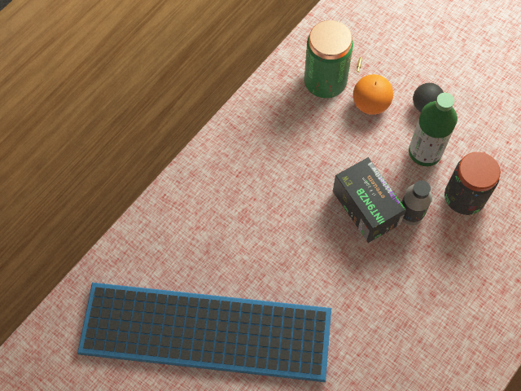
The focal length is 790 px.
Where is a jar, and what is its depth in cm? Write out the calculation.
Position in the image: (328, 59)
Edge pixels: (306, 57), (350, 60)
Apparent size = √((350 - 306)² + (60 - 57)²) = 44 px
Real size ≈ 8.3 cm
Distance = focal length × real size / apparent size = 790 × 8.3 / 44 = 149.0 cm
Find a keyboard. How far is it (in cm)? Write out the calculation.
Position in the image: (207, 331)
Edge pixels: (85, 318), (328, 345)
Apparent size = √((328 - 85)² + (345 - 318)²) = 244 px
Real size ≈ 43.1 cm
Distance = focal length × real size / apparent size = 790 × 43.1 / 244 = 139.5 cm
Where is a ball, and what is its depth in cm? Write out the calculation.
Position in the image: (426, 94)
Edge pixels: (413, 103), (438, 85)
Apparent size = √((438 - 413)² + (103 - 85)²) = 31 px
Real size ≈ 5.7 cm
Distance = focal length × real size / apparent size = 790 × 5.7 / 31 = 145.3 cm
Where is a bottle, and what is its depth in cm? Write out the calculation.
Position in the image: (417, 202)
Edge pixels: (403, 197), (428, 207)
Apparent size = √((428 - 403)² + (207 - 197)²) = 27 px
Real size ≈ 4.7 cm
Distance = focal length × real size / apparent size = 790 × 4.7 / 27 = 137.5 cm
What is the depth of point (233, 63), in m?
2.12
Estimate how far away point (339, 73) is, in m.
1.51
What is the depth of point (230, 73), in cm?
214.7
